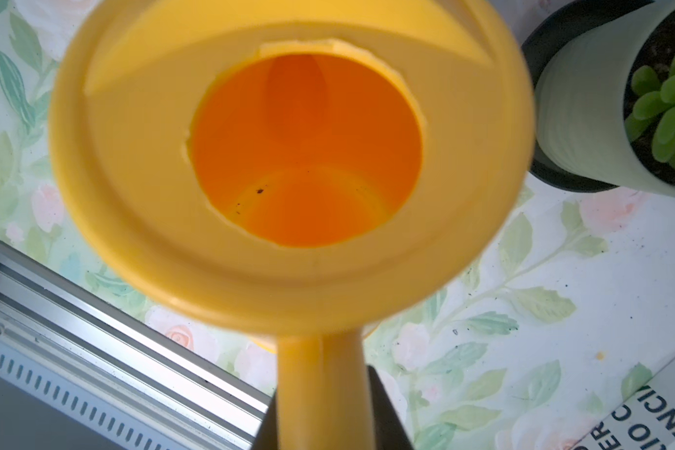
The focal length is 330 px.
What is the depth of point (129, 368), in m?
0.339
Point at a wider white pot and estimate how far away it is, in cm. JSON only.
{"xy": [584, 79], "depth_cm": 19.1}
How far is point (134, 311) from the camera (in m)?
0.326
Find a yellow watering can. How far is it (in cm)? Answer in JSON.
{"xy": [275, 38], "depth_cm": 6.2}
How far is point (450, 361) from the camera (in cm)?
30.3
